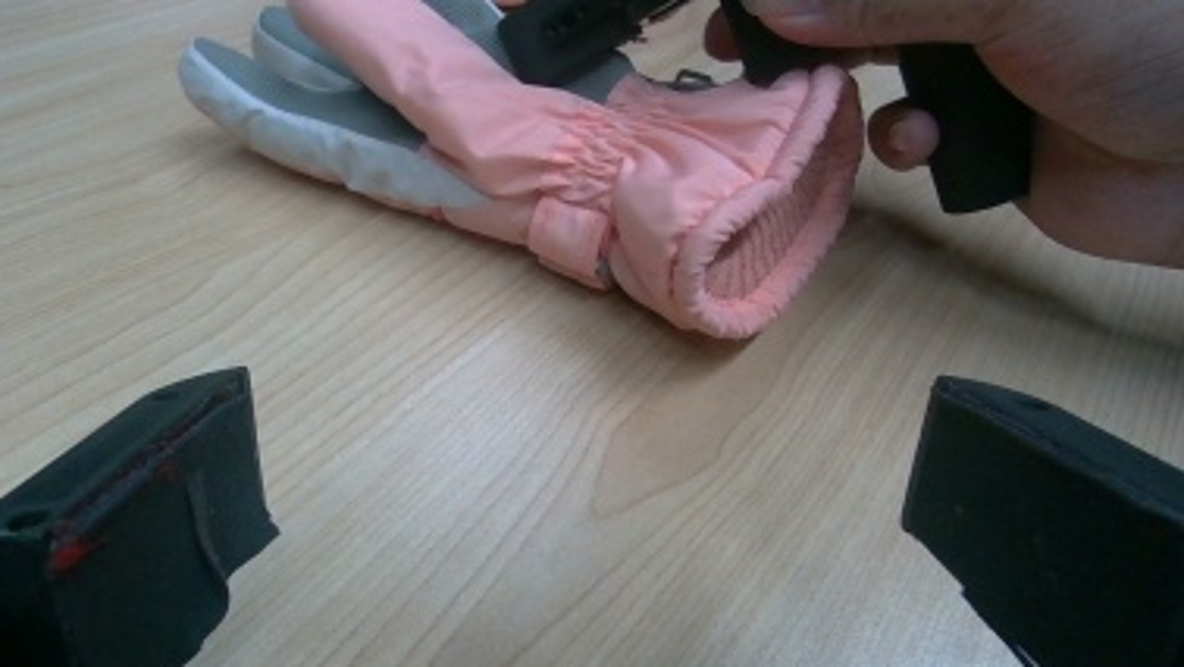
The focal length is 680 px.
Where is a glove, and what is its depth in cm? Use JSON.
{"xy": [668, 192], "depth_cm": 16.2}
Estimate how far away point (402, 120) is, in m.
0.209
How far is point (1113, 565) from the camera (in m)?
0.063
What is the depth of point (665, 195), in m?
0.163
